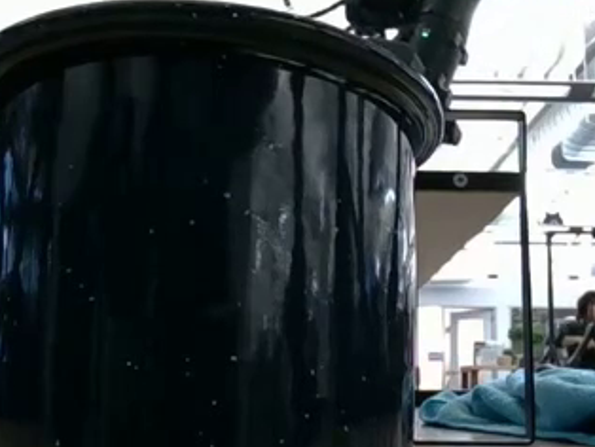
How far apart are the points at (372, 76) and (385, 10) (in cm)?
6.6
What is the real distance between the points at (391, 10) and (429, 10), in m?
0.049
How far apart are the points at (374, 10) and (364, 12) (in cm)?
1.2
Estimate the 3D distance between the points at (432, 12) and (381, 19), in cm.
7.0
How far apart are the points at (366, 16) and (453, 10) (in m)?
0.100
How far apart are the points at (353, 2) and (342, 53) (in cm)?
7.7
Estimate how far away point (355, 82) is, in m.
0.635
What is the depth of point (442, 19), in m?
0.576
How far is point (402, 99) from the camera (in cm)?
55.7
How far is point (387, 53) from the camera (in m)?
0.521
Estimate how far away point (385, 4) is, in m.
0.614
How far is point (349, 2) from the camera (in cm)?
63.6
